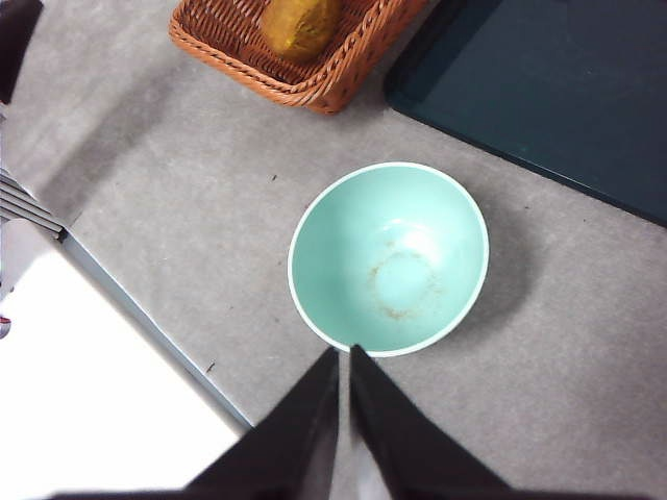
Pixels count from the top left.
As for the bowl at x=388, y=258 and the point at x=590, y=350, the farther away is the bowl at x=388, y=258.
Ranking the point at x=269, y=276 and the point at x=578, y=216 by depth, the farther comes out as the point at x=269, y=276.
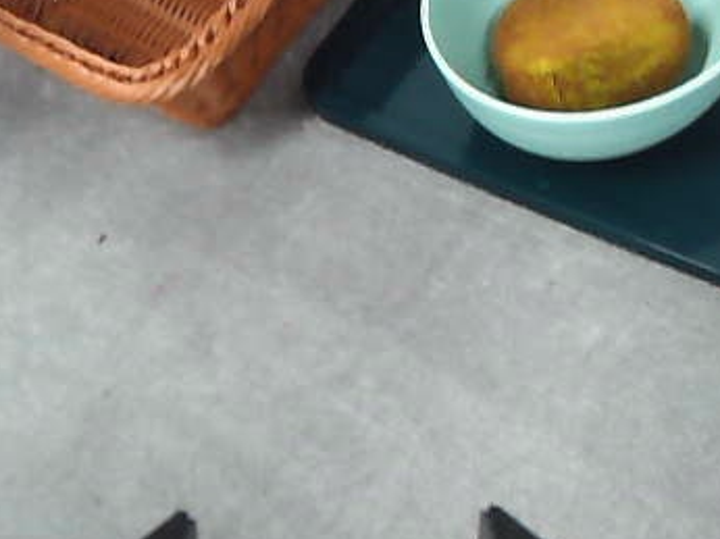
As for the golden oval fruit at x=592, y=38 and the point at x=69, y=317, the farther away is the point at x=69, y=317.
